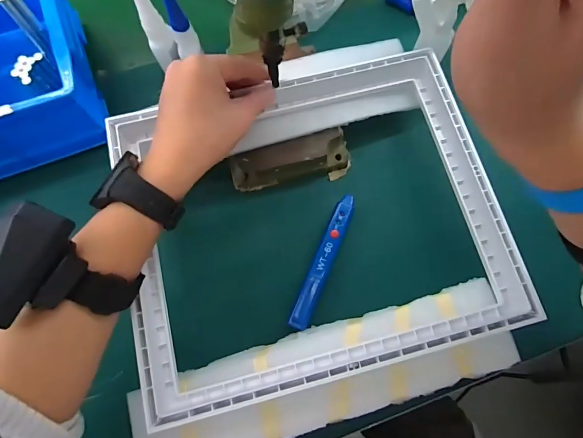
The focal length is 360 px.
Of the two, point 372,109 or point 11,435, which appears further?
point 372,109

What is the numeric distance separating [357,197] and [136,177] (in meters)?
0.226

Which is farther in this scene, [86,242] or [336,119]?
[336,119]

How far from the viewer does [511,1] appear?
0.107 metres

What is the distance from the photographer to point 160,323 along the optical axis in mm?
315

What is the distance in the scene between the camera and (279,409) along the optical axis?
292 millimetres

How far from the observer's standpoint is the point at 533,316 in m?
0.292

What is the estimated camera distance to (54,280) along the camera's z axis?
0.227m

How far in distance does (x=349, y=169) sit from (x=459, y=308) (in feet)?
0.589

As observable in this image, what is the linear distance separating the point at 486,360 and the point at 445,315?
2.36 inches

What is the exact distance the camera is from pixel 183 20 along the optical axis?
35.8cm

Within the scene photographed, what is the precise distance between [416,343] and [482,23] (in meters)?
0.252

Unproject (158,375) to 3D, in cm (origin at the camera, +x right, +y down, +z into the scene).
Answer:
(-10.8, 12.8, 29.8)

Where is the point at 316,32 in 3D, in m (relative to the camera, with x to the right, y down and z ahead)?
(0.031, -0.223, 0.441)

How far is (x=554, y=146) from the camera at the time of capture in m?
0.165

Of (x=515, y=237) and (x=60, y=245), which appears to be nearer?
(x=60, y=245)

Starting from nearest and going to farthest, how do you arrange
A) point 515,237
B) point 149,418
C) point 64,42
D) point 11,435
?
point 11,435, point 149,418, point 515,237, point 64,42

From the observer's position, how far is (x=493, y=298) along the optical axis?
1.032ft

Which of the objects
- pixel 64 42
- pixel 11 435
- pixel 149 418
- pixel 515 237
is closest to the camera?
pixel 11 435

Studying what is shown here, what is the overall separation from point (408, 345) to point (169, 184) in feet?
0.763

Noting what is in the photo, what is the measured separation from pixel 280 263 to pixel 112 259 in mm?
185

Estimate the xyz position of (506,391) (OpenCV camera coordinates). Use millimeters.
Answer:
(389, 312, 635)

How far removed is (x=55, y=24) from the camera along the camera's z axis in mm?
348
